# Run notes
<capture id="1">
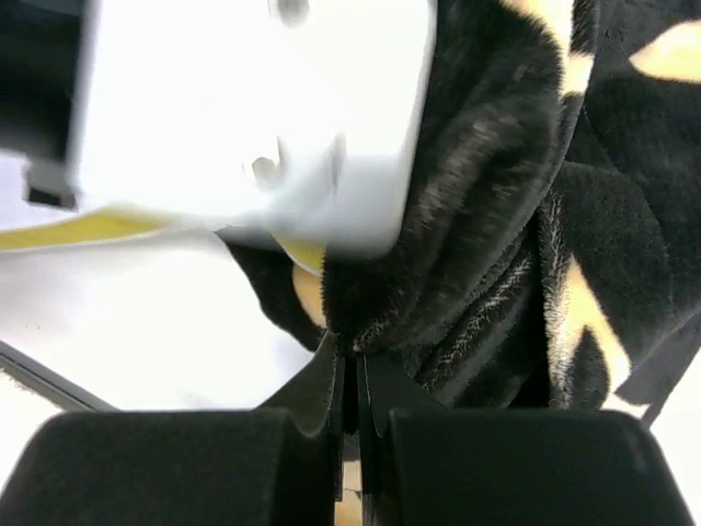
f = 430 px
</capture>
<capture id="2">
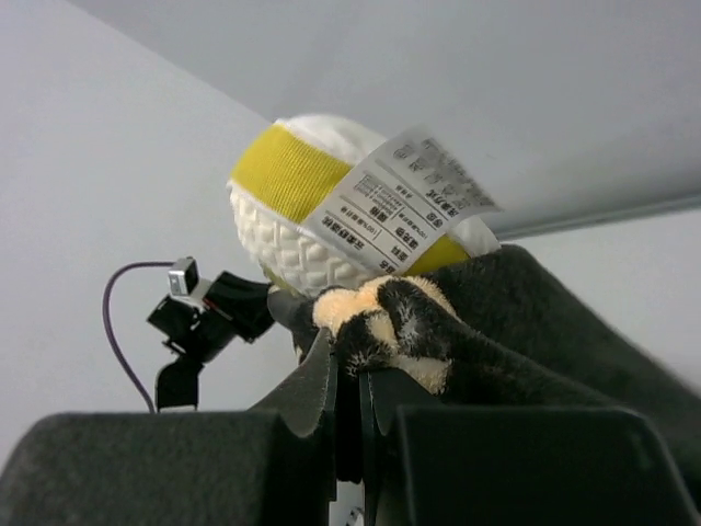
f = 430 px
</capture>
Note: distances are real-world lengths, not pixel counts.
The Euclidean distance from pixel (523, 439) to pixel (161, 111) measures 101 cm.
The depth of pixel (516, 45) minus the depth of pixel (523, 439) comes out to 53 cm.
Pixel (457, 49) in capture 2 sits 60 cm from the camera.
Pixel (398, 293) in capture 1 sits 12 cm from the camera.
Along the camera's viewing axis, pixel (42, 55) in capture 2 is 81 cm out.
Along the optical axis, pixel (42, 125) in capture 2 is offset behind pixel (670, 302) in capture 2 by 20 cm.
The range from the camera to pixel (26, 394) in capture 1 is 35 cm.
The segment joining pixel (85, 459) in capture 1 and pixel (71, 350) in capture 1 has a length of 37 cm.
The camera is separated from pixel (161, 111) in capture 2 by 89 cm.
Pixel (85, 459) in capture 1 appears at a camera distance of 3 cm.
